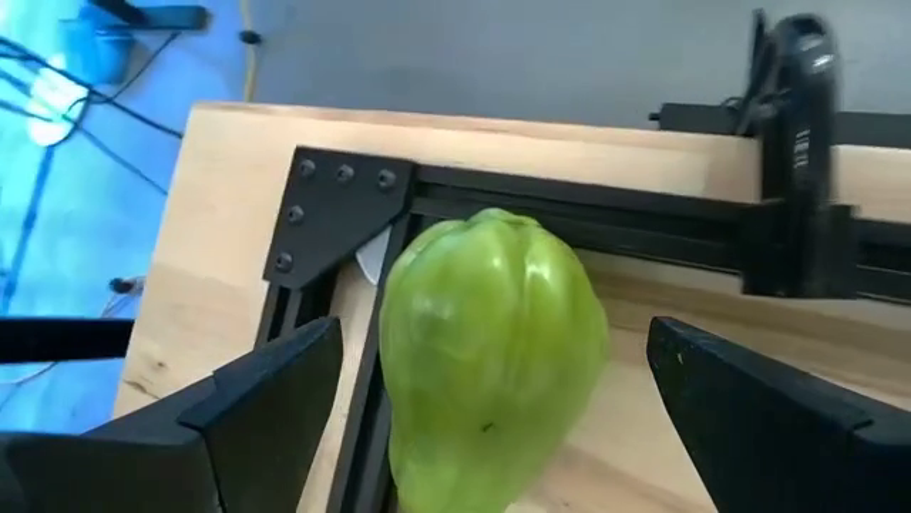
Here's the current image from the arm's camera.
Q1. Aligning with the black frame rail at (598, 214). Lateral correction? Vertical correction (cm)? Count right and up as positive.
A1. +3.7, +1.7

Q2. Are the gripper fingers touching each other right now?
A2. No, they're apart with a gap between them.

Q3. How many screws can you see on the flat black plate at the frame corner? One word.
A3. Five

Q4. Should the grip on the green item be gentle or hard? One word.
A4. Gentle

